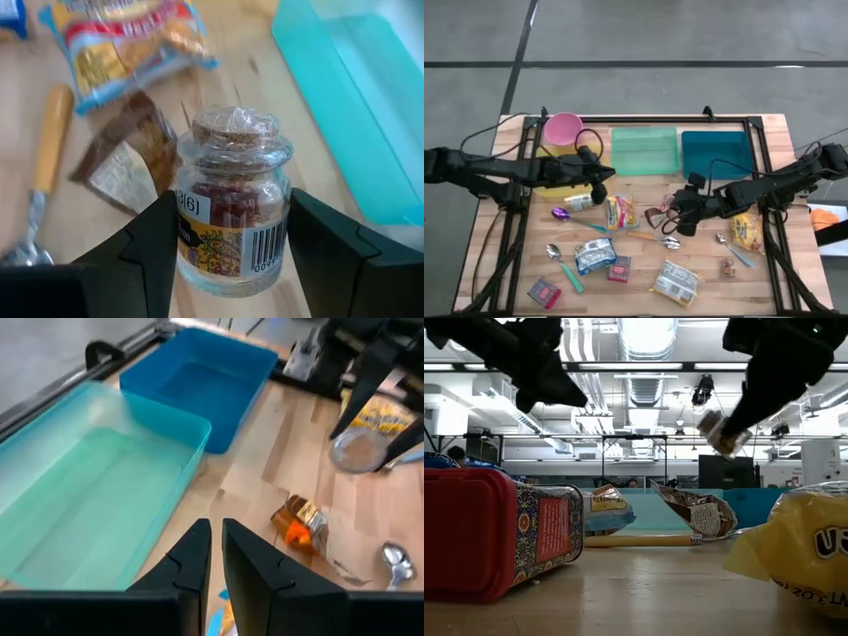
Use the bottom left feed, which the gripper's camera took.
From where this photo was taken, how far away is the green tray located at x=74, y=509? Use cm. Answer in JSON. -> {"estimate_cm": 31.9}
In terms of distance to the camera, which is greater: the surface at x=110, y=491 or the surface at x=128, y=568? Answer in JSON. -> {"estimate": "surface at x=110, y=491"}
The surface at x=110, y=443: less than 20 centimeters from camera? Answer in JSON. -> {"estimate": false}
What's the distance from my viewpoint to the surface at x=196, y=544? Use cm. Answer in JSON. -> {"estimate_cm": 8.1}
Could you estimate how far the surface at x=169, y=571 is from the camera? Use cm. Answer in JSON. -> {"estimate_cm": 6.5}
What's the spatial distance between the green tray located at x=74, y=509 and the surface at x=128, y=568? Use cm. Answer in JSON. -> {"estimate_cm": 10.3}
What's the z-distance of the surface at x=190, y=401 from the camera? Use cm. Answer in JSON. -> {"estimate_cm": 50.5}
